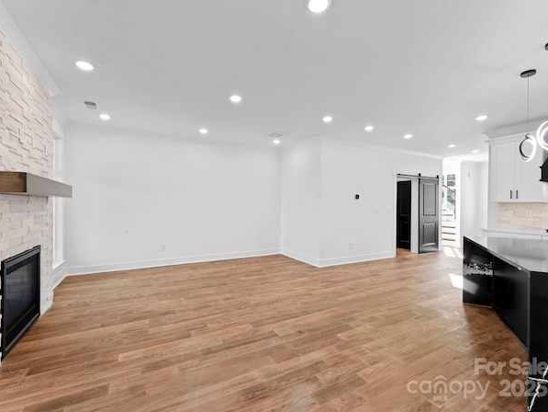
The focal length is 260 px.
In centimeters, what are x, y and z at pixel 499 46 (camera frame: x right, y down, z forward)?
(203, -143, 234)

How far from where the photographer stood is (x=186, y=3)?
6.24 ft

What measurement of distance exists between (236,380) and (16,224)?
2.44 m

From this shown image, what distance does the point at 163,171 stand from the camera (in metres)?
5.51

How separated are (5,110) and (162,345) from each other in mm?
2454

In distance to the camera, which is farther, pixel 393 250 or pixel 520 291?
pixel 393 250

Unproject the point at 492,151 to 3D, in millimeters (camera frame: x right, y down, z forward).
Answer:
(4220, -1055, 5027)

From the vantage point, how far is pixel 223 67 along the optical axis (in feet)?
9.14

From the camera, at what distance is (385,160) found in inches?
250

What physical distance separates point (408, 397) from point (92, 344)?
2.67 m

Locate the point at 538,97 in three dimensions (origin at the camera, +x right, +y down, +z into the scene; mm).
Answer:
(3495, -1437, 3437)

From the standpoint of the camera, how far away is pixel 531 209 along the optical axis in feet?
15.4

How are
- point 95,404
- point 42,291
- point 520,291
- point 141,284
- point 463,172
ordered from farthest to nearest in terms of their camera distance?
point 463,172
point 141,284
point 42,291
point 520,291
point 95,404

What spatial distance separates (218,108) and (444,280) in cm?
469

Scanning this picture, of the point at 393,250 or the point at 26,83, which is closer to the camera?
the point at 26,83

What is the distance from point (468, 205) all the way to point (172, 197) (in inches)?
351

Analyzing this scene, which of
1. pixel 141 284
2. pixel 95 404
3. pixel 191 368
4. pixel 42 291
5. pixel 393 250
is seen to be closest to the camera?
pixel 95 404

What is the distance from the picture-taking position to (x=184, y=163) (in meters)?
5.71

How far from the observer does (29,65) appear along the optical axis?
2649mm

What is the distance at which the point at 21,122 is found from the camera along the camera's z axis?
2.53 m

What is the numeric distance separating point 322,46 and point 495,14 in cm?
129

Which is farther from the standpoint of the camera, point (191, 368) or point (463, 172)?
point (463, 172)

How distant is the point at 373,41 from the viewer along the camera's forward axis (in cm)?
231
